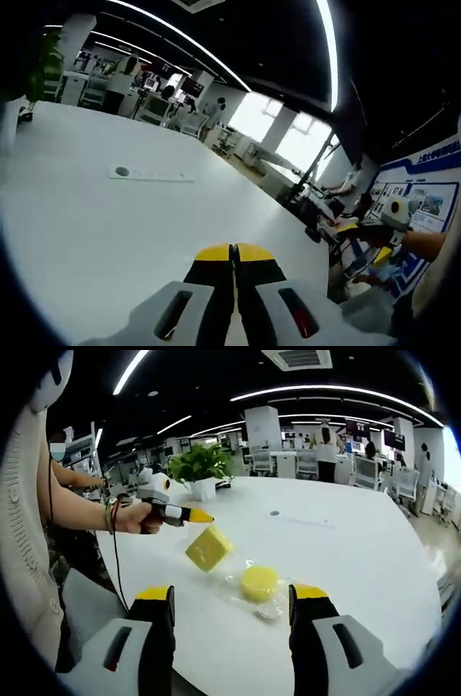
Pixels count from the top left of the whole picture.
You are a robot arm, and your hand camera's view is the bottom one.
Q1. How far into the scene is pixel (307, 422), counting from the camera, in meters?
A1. ~4.815 m.

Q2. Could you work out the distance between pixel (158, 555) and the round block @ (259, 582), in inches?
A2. ~14.2 in.

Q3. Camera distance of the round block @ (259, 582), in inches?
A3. ~11.1 in.

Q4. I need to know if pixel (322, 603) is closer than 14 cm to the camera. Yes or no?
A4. Yes.

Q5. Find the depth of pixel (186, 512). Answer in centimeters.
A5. ~29.7 cm.

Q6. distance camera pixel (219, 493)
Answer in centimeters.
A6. ~95.9 cm.

